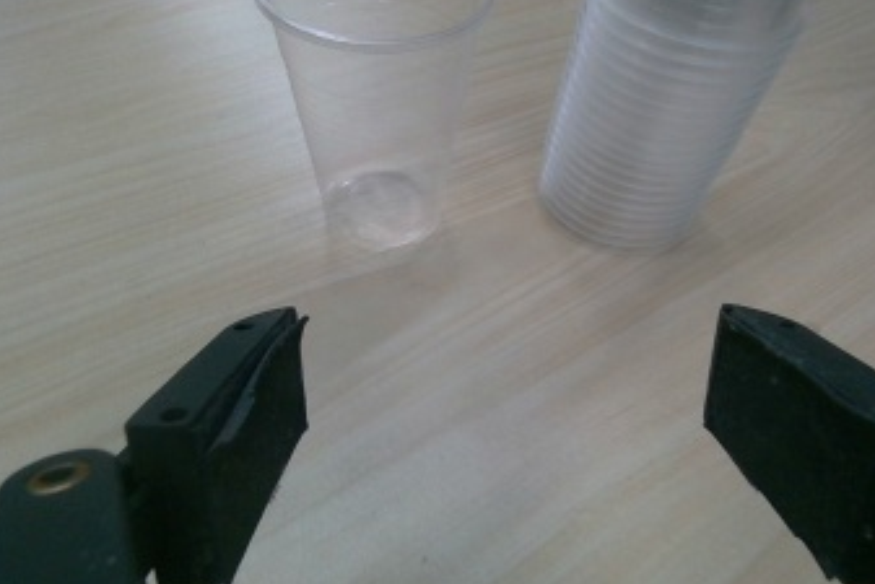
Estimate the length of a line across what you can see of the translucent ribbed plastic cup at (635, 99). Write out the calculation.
Real size ≈ 6.5 cm
Edge pixels: (563, 79), (741, 129)
Size in pixels = sqrt((741 - 563)^2 + (129 - 79)^2) = 185 px
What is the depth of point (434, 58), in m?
0.158
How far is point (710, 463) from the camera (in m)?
0.186
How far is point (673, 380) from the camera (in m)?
0.203
